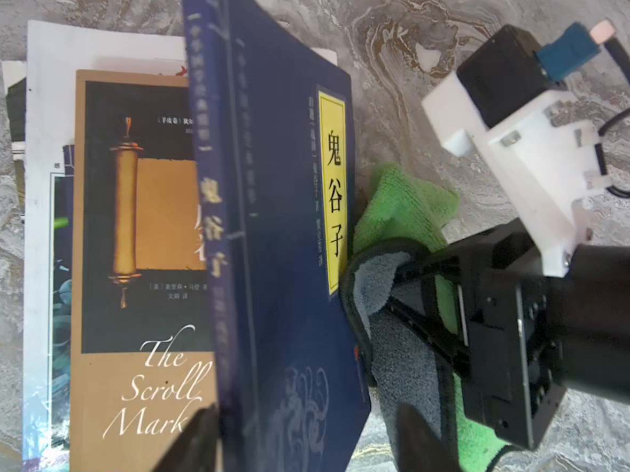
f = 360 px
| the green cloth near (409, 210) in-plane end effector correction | right: 5.8 cm and up: 0.1 cm |
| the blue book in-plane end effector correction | left: 1.2 cm and up: 6.8 cm |
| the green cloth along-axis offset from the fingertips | 12.2 cm |
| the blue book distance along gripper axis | 6.2 cm |
